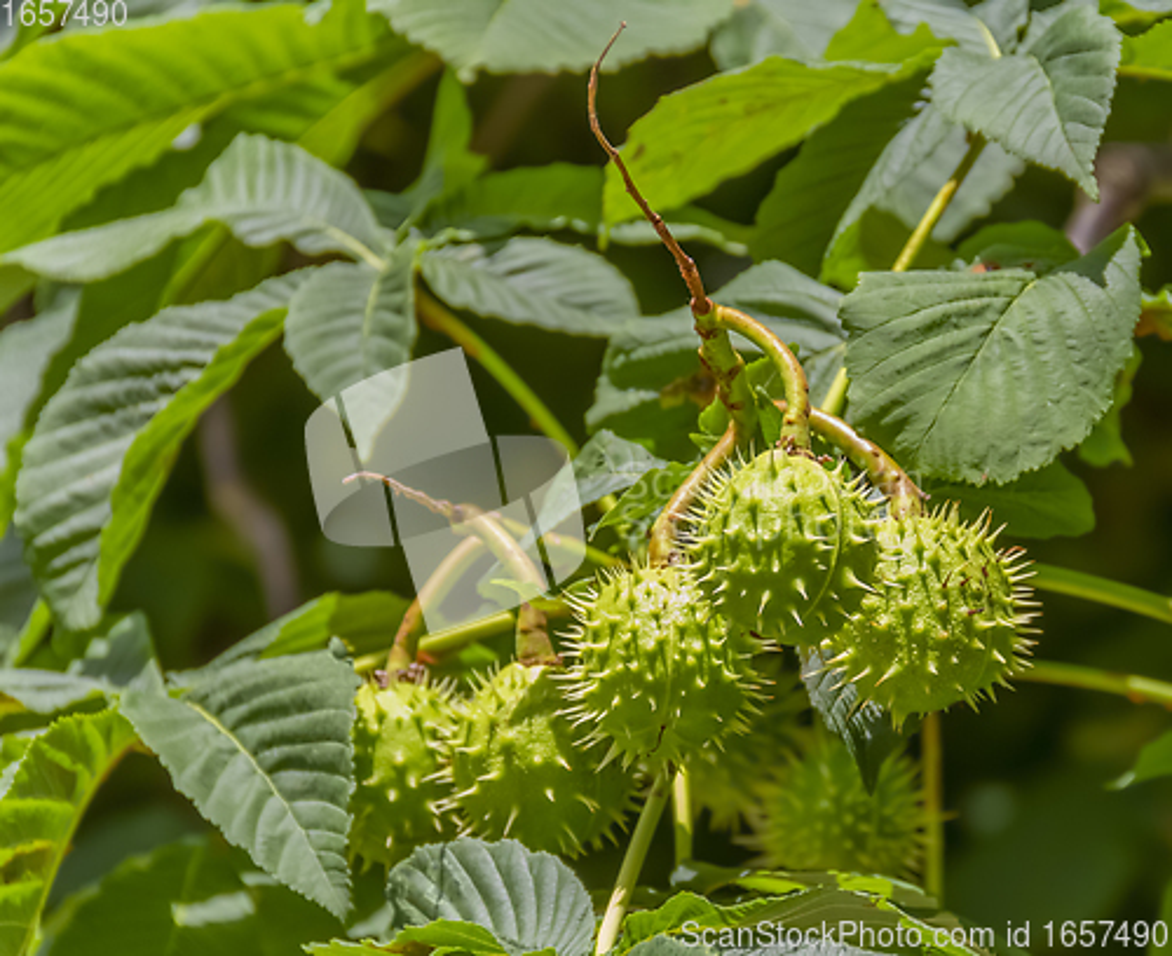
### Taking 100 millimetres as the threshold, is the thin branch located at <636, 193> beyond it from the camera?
yes

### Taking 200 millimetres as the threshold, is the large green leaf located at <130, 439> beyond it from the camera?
yes

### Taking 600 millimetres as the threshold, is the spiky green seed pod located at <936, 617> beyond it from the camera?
no

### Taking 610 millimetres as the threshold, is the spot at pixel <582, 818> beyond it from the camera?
no

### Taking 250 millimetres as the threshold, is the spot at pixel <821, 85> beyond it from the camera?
yes

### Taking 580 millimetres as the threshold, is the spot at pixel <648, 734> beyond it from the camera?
no

